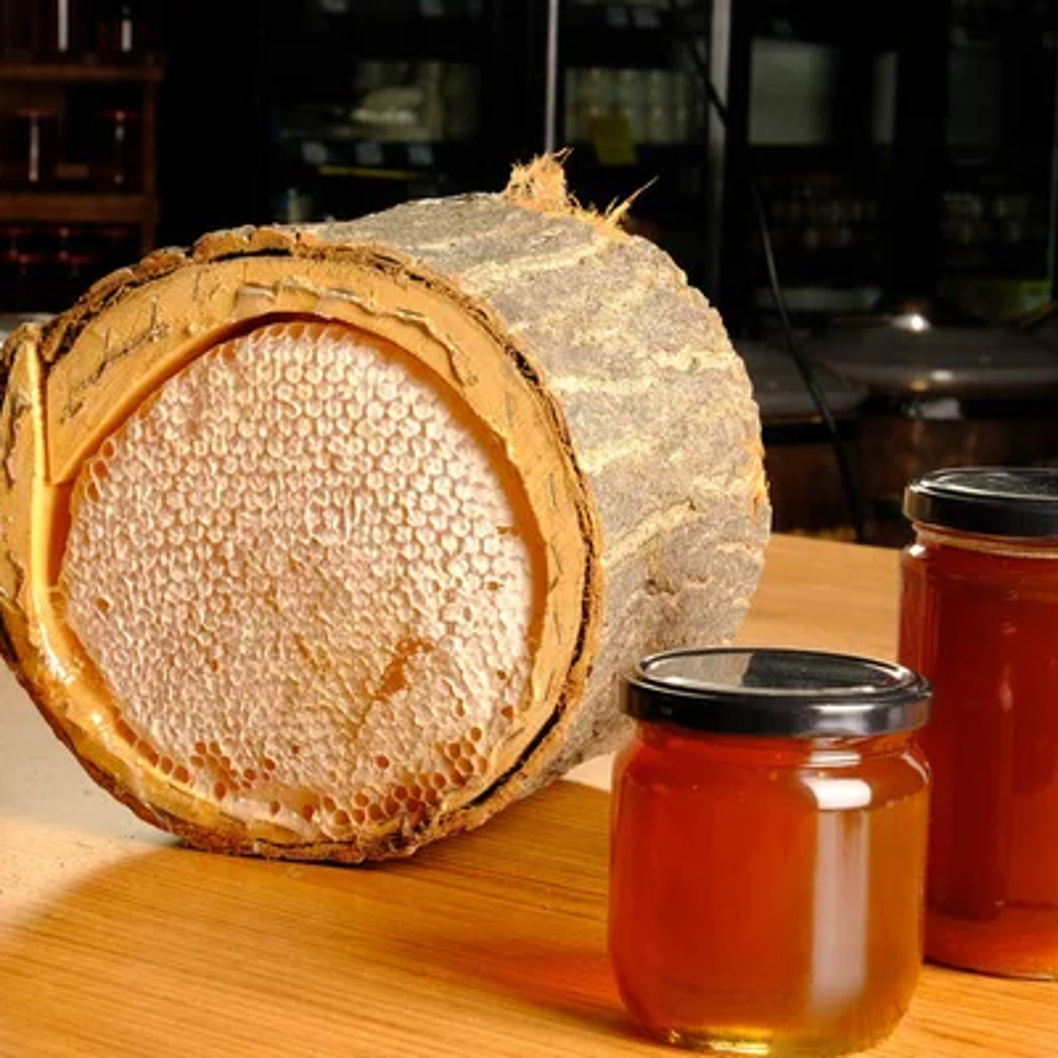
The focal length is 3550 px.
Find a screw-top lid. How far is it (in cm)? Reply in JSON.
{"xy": [778, 694], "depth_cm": 105.0}
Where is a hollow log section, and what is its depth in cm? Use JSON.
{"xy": [554, 448], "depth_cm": 119.4}
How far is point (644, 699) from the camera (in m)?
1.065
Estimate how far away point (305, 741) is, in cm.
125.0
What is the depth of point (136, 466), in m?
1.269
